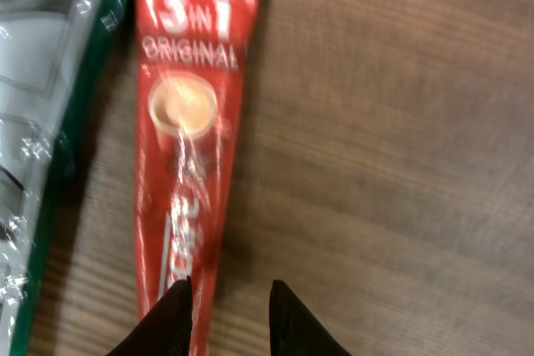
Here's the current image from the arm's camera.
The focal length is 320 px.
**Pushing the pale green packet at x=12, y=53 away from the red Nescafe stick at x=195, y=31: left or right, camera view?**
left

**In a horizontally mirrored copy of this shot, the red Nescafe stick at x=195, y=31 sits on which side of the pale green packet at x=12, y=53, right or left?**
left

